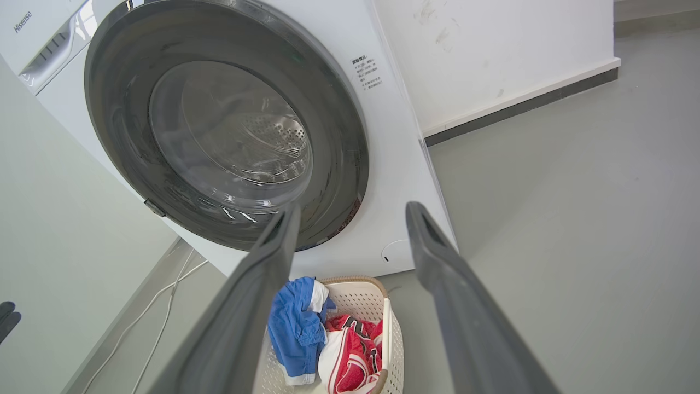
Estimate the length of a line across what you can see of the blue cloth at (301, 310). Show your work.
Real size ≈ 19.6 cm
Opposite edges: (285, 371), (311, 277)
Size in the image = √((311 - 285)² + (371 - 277)²) = 98 px
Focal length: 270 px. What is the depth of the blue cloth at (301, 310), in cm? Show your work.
Depth = focal length · real size / size in the image = 270 · 19.6 / 98 = 54.0 cm
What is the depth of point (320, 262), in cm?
67.8
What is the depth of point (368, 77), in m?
0.394
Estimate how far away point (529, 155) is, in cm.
81.8
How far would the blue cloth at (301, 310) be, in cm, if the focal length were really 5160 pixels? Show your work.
Depth = focal length · real size / size in the image = 5160 · 19.6 / 98 = 1032.0 cm
